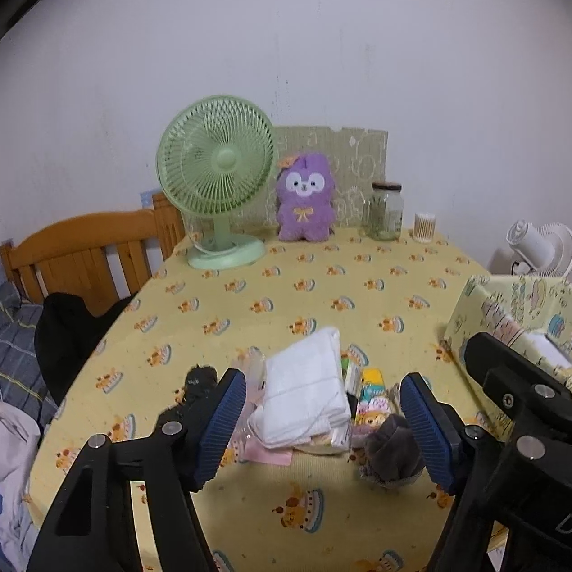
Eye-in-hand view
Could you work out how the white fan at 551,251 must move to reach the green desk fan at 216,152, in terms of the camera's left/right, up/down and forward/back?
A) left 34.0 inches; up 3.2 inches; back 9.9 inches
B) right 34.0 inches; down 3.2 inches; back 9.9 inches
C) right 34.0 inches; up 3.2 inches; back 9.9 inches
D) left 34.0 inches; down 3.2 inches; back 9.9 inches
A)
Does moving the green desk fan at 216,152 to where the purple plush toy is mean moving it farther from the camera or closer to the camera?
A) farther
B) closer
A)
To bring the green desk fan at 216,152 to the purple plush toy, is the motion to the right or to the left in the image?
A) right
B) left
A)
Does the purple plush toy measure narrower than 2.2 inches?
A) No
B) Yes
A)
